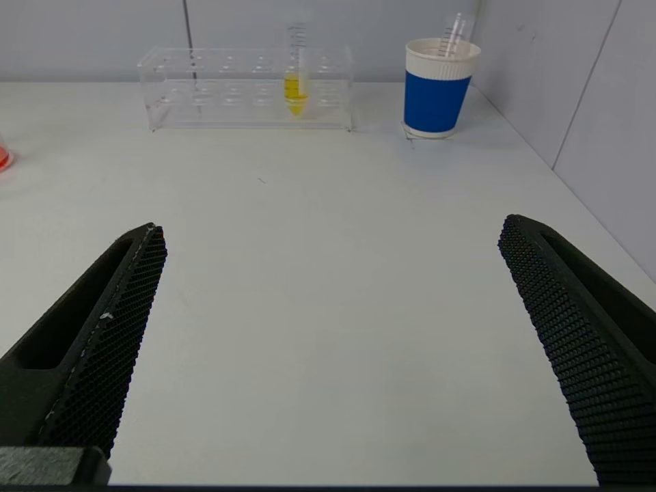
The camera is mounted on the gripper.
The true length of the blue-banded paper cup near [439, 74], not its pixel size, is 10.5 cm.
The blue-banded paper cup near [439, 74] measures 6.2 cm across.
From the viewpoint of this photo, the blue-banded paper cup near [439, 74] is 45.0 cm away.
